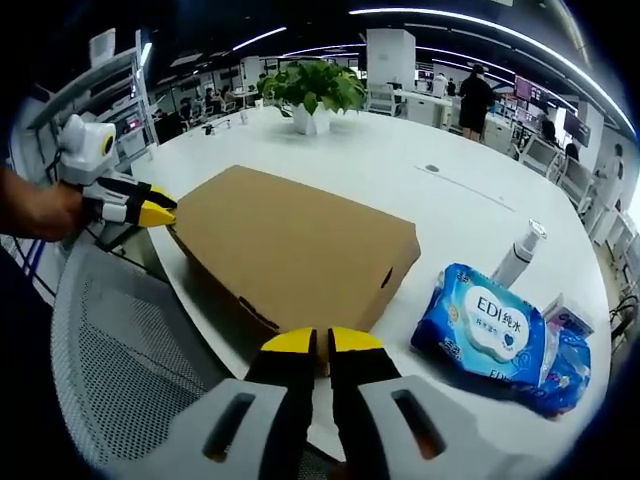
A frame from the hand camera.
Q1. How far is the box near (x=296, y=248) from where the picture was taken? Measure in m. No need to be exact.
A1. 0.17 metres

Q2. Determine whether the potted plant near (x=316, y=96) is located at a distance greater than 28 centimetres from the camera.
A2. Yes

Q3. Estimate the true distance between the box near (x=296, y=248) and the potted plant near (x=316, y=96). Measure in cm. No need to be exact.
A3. 62 centimetres

